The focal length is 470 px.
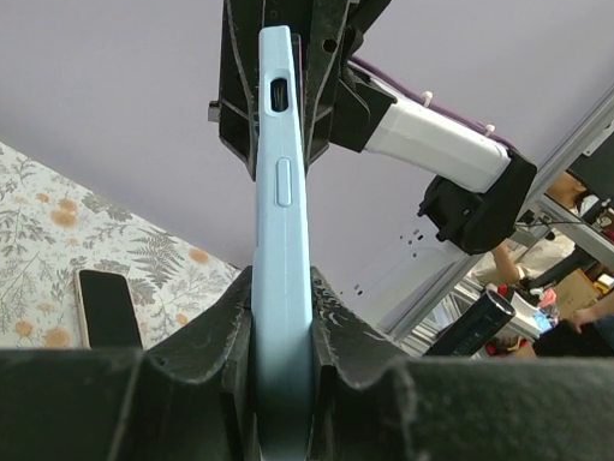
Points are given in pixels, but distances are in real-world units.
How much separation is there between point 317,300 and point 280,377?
24 millimetres

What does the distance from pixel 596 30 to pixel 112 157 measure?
84.3 cm

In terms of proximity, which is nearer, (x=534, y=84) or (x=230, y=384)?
(x=230, y=384)

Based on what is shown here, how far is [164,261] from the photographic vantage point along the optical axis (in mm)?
789

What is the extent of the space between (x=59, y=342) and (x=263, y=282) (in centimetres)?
54.8

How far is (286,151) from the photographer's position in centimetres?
12.2

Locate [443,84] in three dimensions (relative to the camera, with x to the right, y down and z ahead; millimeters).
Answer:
(226, -242, 776)

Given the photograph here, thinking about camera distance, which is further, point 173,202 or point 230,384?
point 173,202

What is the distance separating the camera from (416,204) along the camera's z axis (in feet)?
2.944

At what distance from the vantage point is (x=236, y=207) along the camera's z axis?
2.983 feet

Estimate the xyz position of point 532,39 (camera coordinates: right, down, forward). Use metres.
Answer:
(0.355, -0.302, 0.738)

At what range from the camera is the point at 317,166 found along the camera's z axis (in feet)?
2.842

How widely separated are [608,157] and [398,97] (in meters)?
0.704

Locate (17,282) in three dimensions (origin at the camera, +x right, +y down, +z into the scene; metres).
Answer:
(-0.372, 0.067, 0.583)

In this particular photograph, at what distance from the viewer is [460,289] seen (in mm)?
1423

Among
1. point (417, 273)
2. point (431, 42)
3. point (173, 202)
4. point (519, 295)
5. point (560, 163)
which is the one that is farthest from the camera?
point (519, 295)

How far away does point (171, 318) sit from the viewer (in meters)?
0.693

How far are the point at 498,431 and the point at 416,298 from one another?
98.7 cm

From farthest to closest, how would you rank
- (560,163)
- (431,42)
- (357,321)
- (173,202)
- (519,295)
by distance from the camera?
(519,295)
(173,202)
(560,163)
(431,42)
(357,321)

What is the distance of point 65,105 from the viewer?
0.817 metres

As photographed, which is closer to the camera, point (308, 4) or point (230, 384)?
point (230, 384)

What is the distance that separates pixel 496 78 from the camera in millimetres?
770

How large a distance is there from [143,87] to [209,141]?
14.7cm
